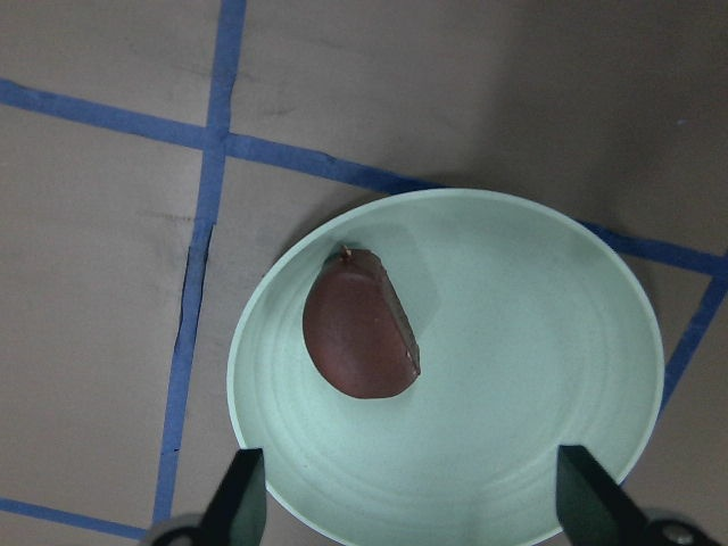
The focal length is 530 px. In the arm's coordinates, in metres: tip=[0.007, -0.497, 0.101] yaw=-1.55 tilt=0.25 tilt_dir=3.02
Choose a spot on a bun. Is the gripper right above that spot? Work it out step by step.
Bun: pixel (358, 338)
Spot straight below the gripper: (401, 359)
Offset right in the image ≈ -0.018 m
Offset up in the image ≈ 0.009 m
Image right, in the arm's axes = (cos(yaw), sin(yaw)) = (cos(-1.55), sin(-1.55)) = (0.021, -1.000)
Image up, in the arm's axes = (-sin(yaw), cos(yaw)) = (1.000, 0.021)
Move = offset right × image right + offset up × image up = -0.018 × (0.021, -1.000) + 0.009 × (1.000, 0.021) = (0.009, 0.018) m
Goal = tip + move = (0.007, -0.497) + (0.009, 0.018) = (0.016, -0.479) m
Length of the move = √(0.009² + 0.018²) = 0.02012 m
Lined up (within 0.02 m)? 0.02012 ≥ 0.02, so no
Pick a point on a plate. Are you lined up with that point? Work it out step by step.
Plate: pixel (535, 340)
Spot straight below the gripper: (401, 359)
Offset right in the image ≈ 0.066 m
Offset up in the image ≈ -0.009 m, after correcting for the viewing angle (in raw pixels, the point is above the landing spot)
Image right, in the arm's axes = (cos(yaw), sin(yaw)) = (cos(-1.55), sin(-1.55)) = (0.021, -1.000)
Image up, in the arm's axes = (-sin(yaw), cos(yaw)) = (1.000, 0.021)
Move = offset right × image right + offset up × image up = 0.066 × (0.021, -1.000) + (-0.009) × (1.000, 0.021) = (-0.008, -0.066) m
Goal = tip + move = (0.007, -0.497) + (-0.008, -0.066) = (-0.001, -0.563) m
Length of the move = √((-0.008)² + (-0.066)²) = 0.066 m
Lined up (within 0.02 m)? 0.066 ≥ 0.02, so no
